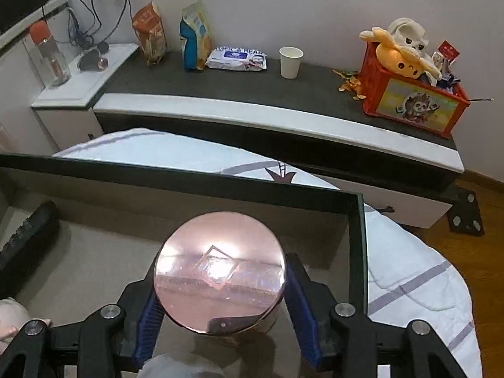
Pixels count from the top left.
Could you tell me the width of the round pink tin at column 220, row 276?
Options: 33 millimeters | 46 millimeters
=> 46 millimeters
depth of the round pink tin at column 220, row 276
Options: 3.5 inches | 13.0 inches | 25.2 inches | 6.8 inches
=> 3.5 inches
